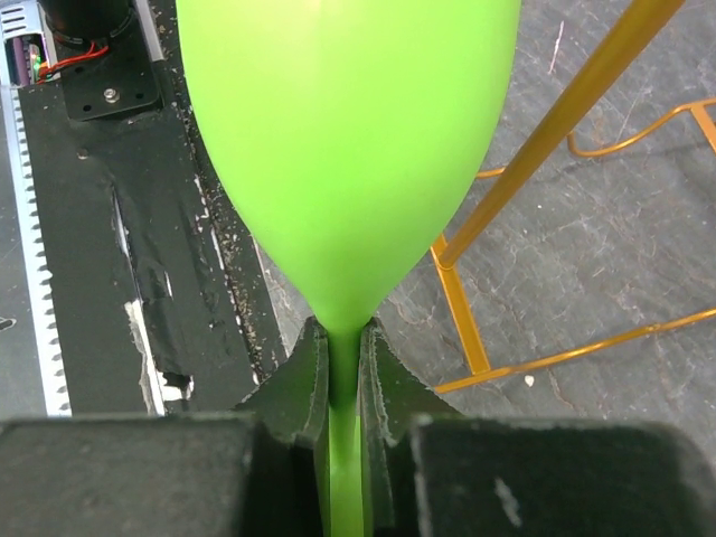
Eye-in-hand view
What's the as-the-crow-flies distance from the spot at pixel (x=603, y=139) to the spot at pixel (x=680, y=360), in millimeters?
189 millimeters.
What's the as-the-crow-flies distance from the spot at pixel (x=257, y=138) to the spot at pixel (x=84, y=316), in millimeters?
277 millimeters.
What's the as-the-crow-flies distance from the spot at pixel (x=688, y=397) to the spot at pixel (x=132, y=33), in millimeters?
510 millimeters.
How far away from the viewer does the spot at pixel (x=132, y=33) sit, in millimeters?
401 millimeters.
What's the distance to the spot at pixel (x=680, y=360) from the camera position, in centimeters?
34.1 centimeters.
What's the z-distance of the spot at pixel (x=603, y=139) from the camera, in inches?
16.1 inches.
